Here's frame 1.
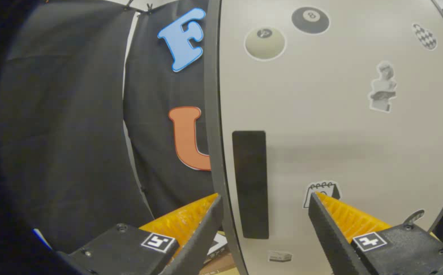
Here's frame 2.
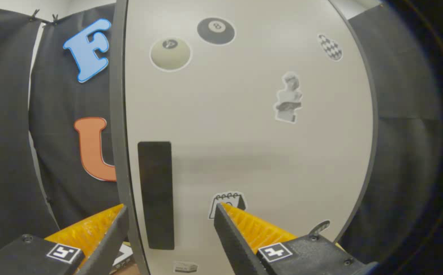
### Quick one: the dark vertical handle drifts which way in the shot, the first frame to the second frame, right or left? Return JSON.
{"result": "left"}

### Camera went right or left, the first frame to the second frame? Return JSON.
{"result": "right"}

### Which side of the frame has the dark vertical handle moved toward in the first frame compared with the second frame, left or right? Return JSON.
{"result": "right"}

